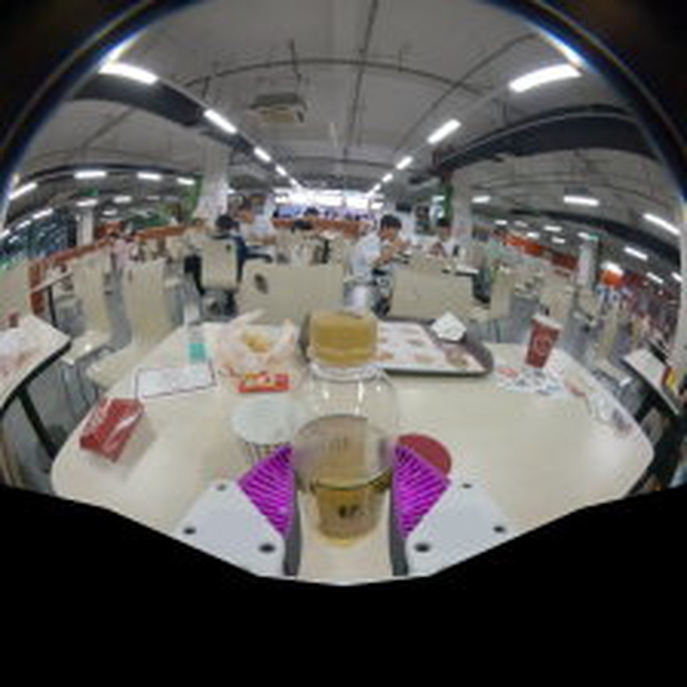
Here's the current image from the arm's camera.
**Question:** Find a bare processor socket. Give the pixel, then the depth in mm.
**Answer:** not in the image

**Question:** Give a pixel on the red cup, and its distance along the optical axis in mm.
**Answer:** column 544, row 341, 533 millimetres

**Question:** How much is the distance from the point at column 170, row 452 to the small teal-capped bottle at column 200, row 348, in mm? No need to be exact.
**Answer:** 246

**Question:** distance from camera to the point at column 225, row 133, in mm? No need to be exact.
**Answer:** 3505

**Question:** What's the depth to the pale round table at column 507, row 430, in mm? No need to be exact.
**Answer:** 354

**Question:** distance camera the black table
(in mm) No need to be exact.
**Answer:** not in view

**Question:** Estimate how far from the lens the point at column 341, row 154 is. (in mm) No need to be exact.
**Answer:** 5817

